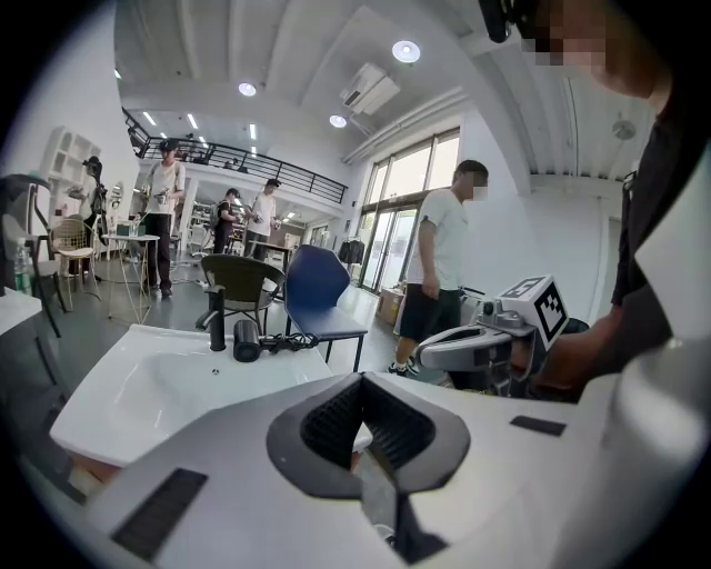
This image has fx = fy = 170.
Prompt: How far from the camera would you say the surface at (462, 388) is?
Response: 0.18 m.

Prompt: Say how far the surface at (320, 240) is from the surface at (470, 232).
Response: 5.14 m.

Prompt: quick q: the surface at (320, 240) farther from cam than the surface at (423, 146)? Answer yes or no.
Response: Yes.

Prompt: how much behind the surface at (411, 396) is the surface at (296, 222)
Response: 6.11 m.

